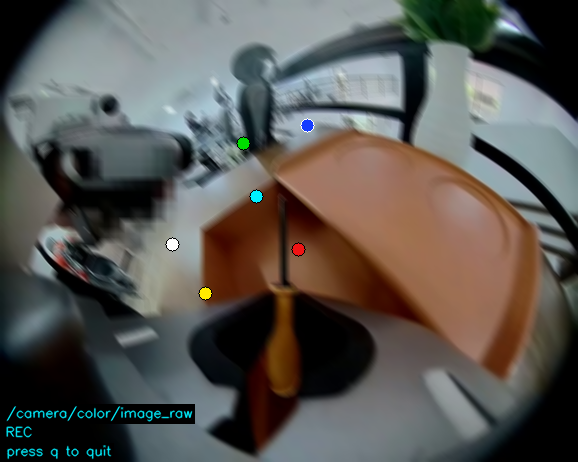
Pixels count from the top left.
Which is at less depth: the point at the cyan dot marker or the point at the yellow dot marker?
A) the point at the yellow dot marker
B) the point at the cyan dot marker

A

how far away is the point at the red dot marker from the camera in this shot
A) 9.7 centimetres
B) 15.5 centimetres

B

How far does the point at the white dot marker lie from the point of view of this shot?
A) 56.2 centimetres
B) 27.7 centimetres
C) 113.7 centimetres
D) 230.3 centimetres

B

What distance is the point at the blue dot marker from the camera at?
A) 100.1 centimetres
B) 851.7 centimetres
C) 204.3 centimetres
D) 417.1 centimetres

D

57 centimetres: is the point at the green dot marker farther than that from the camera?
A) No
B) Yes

B

